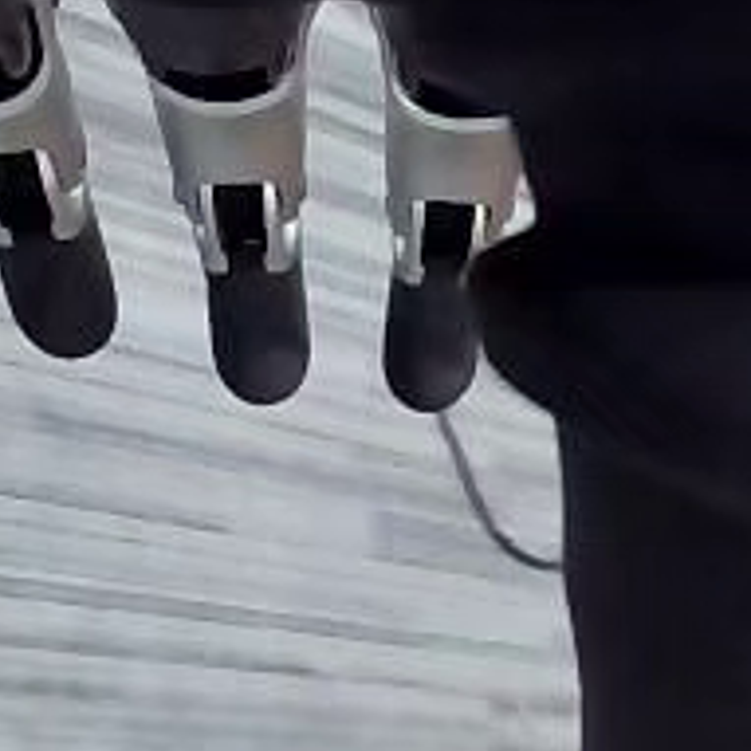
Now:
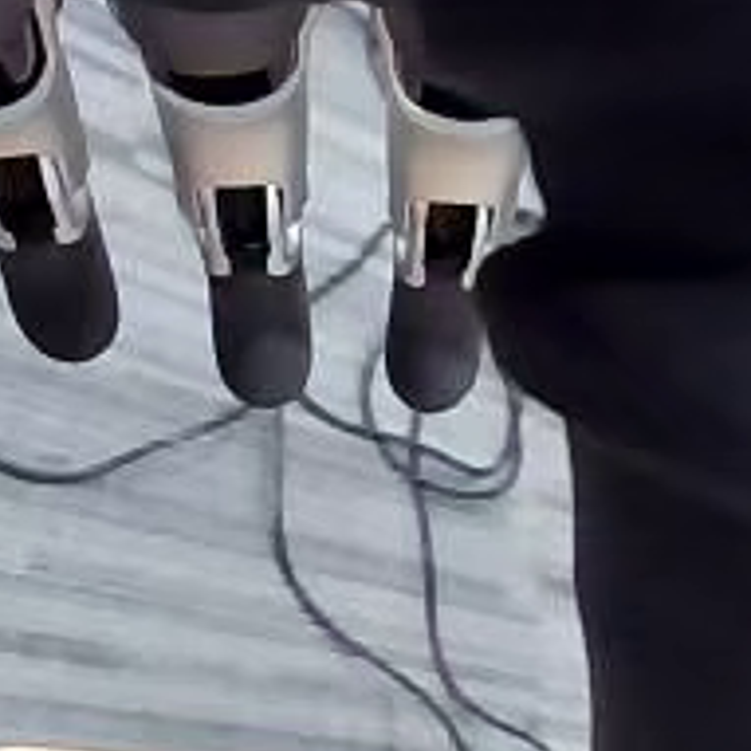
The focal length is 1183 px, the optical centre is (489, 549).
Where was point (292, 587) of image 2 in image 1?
hidden
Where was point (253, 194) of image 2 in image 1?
on the gripper
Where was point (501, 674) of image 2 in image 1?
out of view
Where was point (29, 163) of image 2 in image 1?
on the gripper
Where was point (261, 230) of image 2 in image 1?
on the gripper
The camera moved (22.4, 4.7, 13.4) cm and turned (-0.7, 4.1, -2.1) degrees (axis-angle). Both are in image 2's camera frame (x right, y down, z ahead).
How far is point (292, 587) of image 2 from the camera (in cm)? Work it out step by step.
Match in image 1: hidden, so can't triangulate
Depth: about 73.9 cm
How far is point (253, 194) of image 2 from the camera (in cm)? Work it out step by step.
Match in image 1: it moves with the camera, so can't triangulate
Depth: about 16.1 cm
